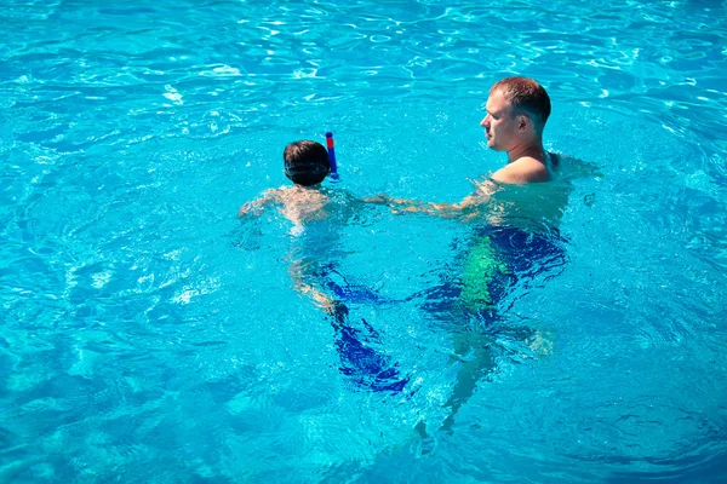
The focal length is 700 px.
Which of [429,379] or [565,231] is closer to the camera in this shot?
[429,379]

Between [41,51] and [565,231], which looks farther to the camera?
[41,51]

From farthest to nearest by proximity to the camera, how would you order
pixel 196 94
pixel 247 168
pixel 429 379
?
pixel 196 94, pixel 247 168, pixel 429 379

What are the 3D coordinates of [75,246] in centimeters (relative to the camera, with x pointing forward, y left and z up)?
(455, 187, -3)

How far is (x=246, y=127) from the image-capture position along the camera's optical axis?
5.96 metres

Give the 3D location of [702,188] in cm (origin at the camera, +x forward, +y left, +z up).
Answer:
(530, -257, 41)

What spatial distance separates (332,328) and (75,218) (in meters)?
2.14

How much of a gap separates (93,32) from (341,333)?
5657 millimetres

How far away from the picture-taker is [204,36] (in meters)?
7.84

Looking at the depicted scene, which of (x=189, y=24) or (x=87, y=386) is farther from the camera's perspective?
(x=189, y=24)

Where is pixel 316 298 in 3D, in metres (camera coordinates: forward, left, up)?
(3.99, 0.27, -0.32)

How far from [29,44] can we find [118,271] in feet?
14.5

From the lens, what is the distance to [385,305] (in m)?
4.02

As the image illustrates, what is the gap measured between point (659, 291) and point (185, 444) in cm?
279

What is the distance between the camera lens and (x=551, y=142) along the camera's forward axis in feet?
19.0

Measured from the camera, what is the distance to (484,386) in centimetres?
353

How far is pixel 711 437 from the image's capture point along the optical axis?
3270mm

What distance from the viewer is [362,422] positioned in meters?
3.41

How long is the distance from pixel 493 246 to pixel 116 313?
2207mm

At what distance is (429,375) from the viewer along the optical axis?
11.8ft

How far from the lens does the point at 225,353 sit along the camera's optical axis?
148 inches

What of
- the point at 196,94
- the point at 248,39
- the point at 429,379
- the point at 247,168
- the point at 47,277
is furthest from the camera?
the point at 248,39

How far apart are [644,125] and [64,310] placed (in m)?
4.87
